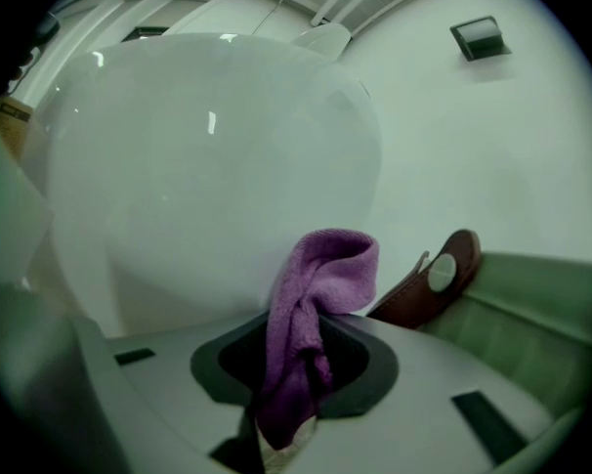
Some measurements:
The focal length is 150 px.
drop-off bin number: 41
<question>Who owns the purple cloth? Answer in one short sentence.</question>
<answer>The photo doesn't show who owns the purple cloth.</answer>
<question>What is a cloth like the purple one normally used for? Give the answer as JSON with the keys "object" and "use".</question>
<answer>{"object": "purple cloth", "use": "wiping or drying things"}</answer>
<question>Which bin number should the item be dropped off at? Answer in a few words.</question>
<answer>Bin number 41</answer>
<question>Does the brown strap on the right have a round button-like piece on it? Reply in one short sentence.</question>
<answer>Yes, there is a pale round button-like piece on the brown strap.</answer>
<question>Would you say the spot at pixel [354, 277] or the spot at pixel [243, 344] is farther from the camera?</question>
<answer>The spot at pixel [354, 277].</answer>
